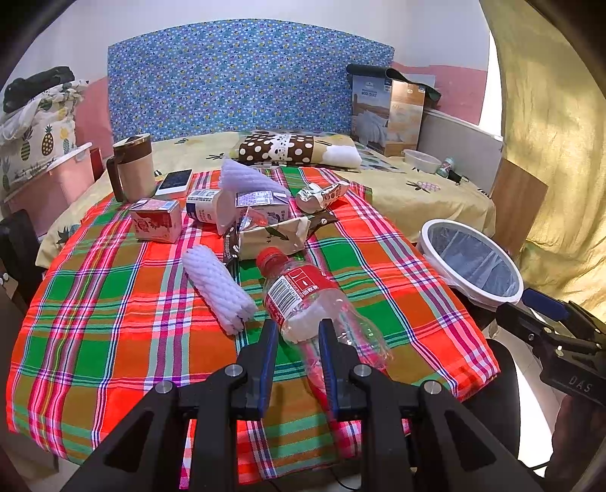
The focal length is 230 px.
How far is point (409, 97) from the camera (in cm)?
97.2
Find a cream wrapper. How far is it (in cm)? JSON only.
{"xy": [272, 234], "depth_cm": 26.3}
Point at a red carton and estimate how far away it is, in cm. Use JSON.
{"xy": [155, 219], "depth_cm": 26.8}
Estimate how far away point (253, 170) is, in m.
0.294
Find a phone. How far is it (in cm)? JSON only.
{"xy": [175, 181], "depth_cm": 43.4}
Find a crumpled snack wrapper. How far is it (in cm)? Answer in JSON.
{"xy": [321, 194], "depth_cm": 34.9}
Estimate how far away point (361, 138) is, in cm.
135.2
